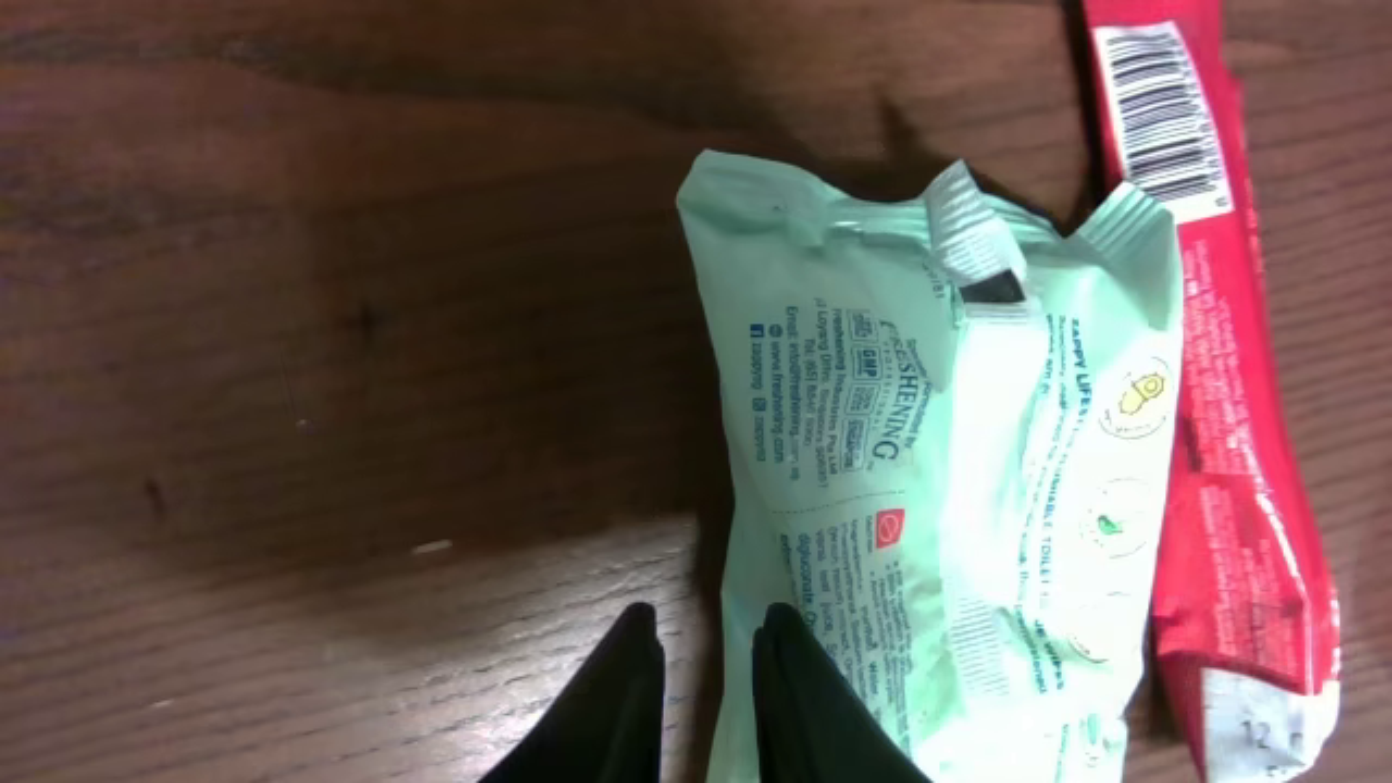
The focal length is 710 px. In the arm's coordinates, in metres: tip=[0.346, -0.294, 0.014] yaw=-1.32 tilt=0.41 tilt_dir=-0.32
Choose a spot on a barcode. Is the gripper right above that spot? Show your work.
Barcode: pixel (1162, 118)
Spot straight below the gripper: (666, 582)
Gap right in the picture ~ 0.080 m
Gap up in the picture ~ 0.076 m
Picture right, in the arm's axes = (cos(yaw), sin(yaw)) = (cos(-1.32), sin(-1.32)) = (0.248, -0.969)
Picture up, in the arm's axes = (-sin(yaw), cos(yaw)) = (0.969, 0.248)
Move = gap right * picture right + gap up * picture up = 0.080 * (0.248, -0.969) + 0.076 * (0.969, 0.248) = (0.093, -0.059) m
Target = tip + move = (0.346, -0.294) + (0.093, -0.059) = (0.439, -0.353) m
Length of the move = sqrt(0.093**2 + (-0.059)**2) = 0.110 m
Lined up (within 0.02 m)? 0.110 >= 0.02, so no
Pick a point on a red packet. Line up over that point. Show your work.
Red packet: pixel (1245, 610)
Spot straight below the gripper: (666, 582)
Gap right in the picture ~ 0.101 m
Gap up in the picture ~ -0.007 m
Picture right, in the arm's axes = (cos(yaw), sin(yaw)) = (cos(-1.32), sin(-1.32)) = (0.248, -0.969)
Picture up, in the arm's axes = (-sin(yaw), cos(yaw)) = (0.969, 0.248)
Move = gap right * picture right + gap up * picture up = 0.101 * (0.248, -0.969) + (-0.007) * (0.969, 0.248) = (0.018, -0.100) m
Target = tip + move = (0.346, -0.294) + (0.018, -0.100) = (0.364, -0.394) m
Length of the move = sqrt(0.018**2 + (-0.100)**2) = 0.102 m
Lined up before moving (within 0.02 m)? 0.102 >= 0.02, so no
